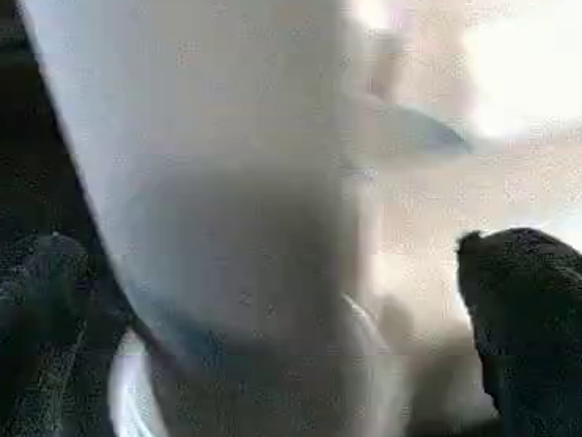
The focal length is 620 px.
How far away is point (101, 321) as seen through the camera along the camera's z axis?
8.43 inches

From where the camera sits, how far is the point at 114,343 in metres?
0.209

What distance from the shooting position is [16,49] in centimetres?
33.9

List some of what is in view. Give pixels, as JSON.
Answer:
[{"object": "leg", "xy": [213, 110]}]

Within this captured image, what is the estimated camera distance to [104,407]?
19.6cm

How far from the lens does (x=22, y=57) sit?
33.4cm

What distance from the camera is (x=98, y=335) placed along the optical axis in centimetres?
21.2
